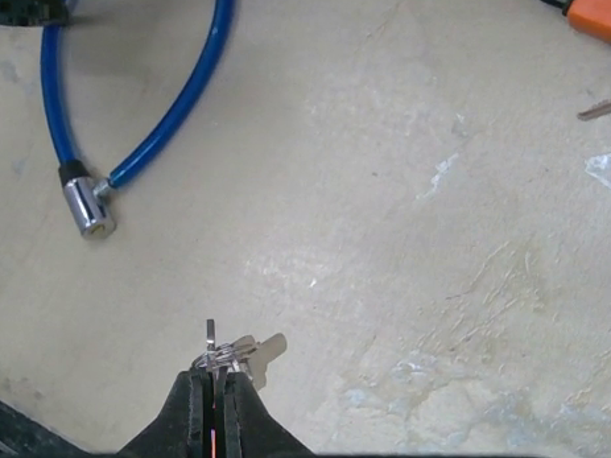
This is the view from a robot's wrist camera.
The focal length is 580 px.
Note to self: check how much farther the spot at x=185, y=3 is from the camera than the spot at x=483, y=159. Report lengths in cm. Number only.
10.0

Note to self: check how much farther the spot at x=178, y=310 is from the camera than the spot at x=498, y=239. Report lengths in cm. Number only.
6.2

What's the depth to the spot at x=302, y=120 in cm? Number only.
35.7

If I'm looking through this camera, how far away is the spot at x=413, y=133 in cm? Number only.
33.0

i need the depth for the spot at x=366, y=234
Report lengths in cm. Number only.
32.8

